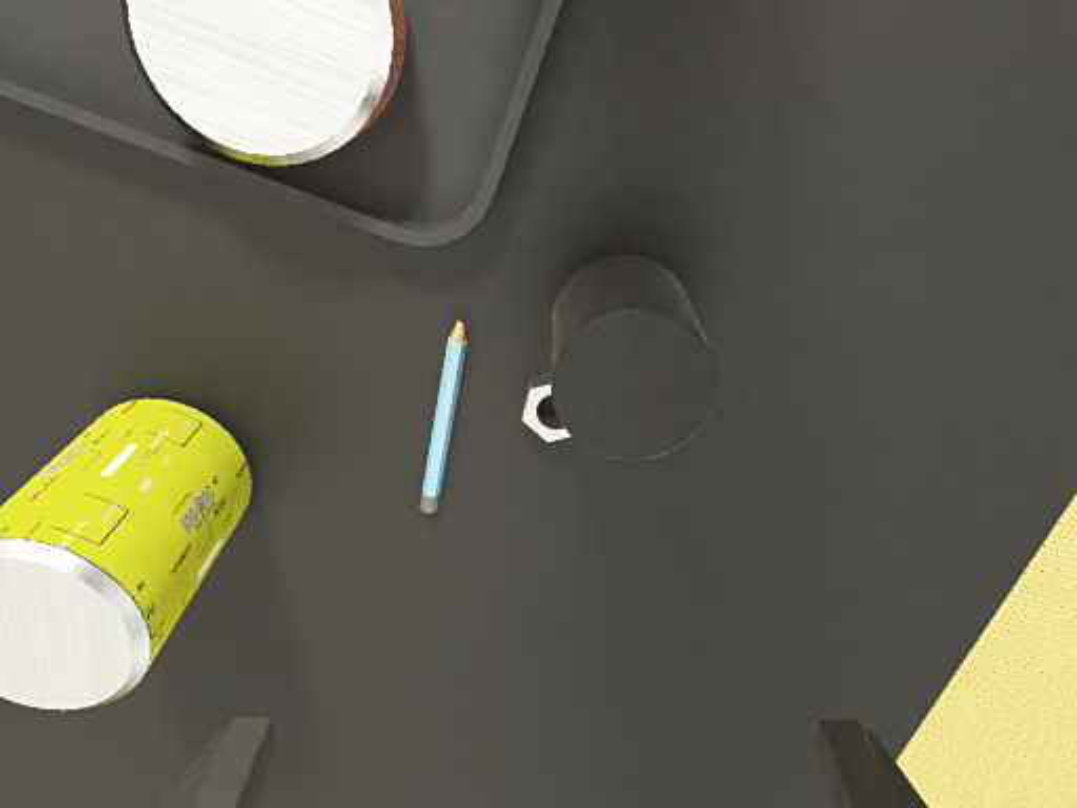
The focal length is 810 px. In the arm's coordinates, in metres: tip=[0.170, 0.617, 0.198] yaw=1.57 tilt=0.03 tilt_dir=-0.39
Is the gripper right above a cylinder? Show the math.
Cylinder: at (630, 360)
Going straight down, the gripper lands at: (551, 315)
Error right in the picture ≈ 0.027 m
Error up in the picture ≈ 0.008 m (measured in the arm's xy plane; from this camera angle, the point appears below the landing spot)
Picture right, in the arm's axes = (cos(yaw), sin(yaw)) = (cos(1.57), sin(1.57)) = (0.001, 1.000)
Picture up, in the arm's axes = (-sin(yaw), cos(yaw)) = (-1.000, 0.001)
Move = error right × picture right + error up × picture up = 0.027 × (0.001, 1.000) + 0.008 × (-1.000, 0.001) = (-0.008, 0.027) m
New position = tip + move = (0.170, 0.617) + (-0.008, 0.027) = (0.162, 0.644) m
Distance to move = √((-0.008)² + 0.027²) = 0.028 m
Lined up (within 0.02 m)? 0.028 ≥ 0.02, so no
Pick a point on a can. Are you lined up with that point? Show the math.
Can: at (270, 70)
Going straight down, the gripper lands at: (551, 315)
Error right in the picture ≈ -0.089 m
Error up in the picture ≈ 0.096 m
Picture right, in the arm's axes = (cos(yaw), sin(yaw)) = (cos(1.57), sin(1.57)) = (0.001, 1.000)
Picture up, in the arm's axes = (-sin(yaw), cos(yaw)) = (-1.000, 0.001)
Move = error right × picture right + error up × picture up = -0.089 × (0.001, 1.000) + 0.096 × (-1.000, 0.001) = (-0.096, -0.089) m
New position = tip + move = (0.170, 0.617) + (-0.096, -0.089) = (0.074, 0.528) m
Distance to move = √((-0.096)² + (-0.089)²) = 0.131 m
Lined up (within 0.02 m)? 0.131 ≥ 0.02, so no
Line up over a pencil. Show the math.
Pencil: at (444, 417)
Going straight down, the gripper lands at: (551, 315)
Error right in the picture ≈ -0.045 m
Error up in the picture ≈ -0.044 m
Picture right, in the arm's axes = (cos(yaw), sin(yaw)) = (cos(1.57), sin(1.57)) = (0.001, 1.000)
Picture up, in the arm's axes = (-sin(yaw), cos(yaw)) = (-1.000, 0.001)
Move = error right × picture right + error up × picture up = -0.045 × (0.001, 1.000) + (-0.044) × (-1.000, 0.001) = (0.044, -0.045) m
New position = tip + move = (0.170, 0.617) + (0.044, -0.045) = (0.214, 0.572) m
Distance to move = √(0.044² + (-0.045)²) = 0.063 m
Lined up before the move (within 0.02 m)? 0.063 ≥ 0.02, so no
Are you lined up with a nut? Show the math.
Nut: at (537, 413)
Going straight down, the gripper lands at: (551, 315)
Error right in the picture ≈ -0.006 m
Error up in the picture ≈ -0.040 m
Picture right, in the arm's axes = (cos(yaw), sin(yaw)) = (cos(1.57), sin(1.57)) = (0.001, 1.000)
Picture up, in the arm's axes = (-sin(yaw), cos(yaw)) = (-1.000, 0.001)
Move = error right × picture right + error up × picture up = -0.006 × (0.001, 1.000) + (-0.040) × (-1.000, 0.001) = (0.040, -0.006) m
New position = tip + move = (0.170, 0.617) + (0.040, -0.006) = (0.210, 0.611) m
Distance to move = √(0.040² + (-0.006)²) = 0.040 m
Lined up (within 0.02 m)? 0.040 ≥ 0.02, so no
